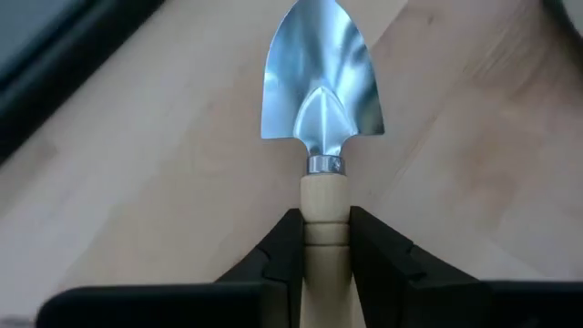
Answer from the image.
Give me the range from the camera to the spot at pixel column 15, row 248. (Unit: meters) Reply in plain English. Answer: From the lens, the spot at pixel column 15, row 248 is about 0.126 metres away.
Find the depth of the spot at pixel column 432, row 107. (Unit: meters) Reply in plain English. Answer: The distance between the lens and the spot at pixel column 432, row 107 is 0.139 metres.
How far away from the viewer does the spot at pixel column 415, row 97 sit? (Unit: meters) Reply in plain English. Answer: The distance from the camera to the spot at pixel column 415, row 97 is 0.140 metres.
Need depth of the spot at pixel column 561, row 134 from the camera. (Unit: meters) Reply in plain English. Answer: Along the camera's viewing axis, the spot at pixel column 561, row 134 is 0.134 metres out.
